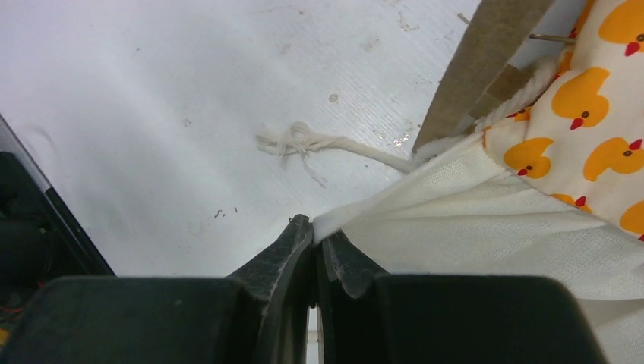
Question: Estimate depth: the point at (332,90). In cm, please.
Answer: approximately 25.5 cm

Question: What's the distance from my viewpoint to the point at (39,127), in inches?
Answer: approximately 12.3 in

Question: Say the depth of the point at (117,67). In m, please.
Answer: approximately 0.298 m

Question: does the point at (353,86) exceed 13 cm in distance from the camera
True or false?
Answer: true

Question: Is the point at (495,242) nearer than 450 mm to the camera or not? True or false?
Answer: true

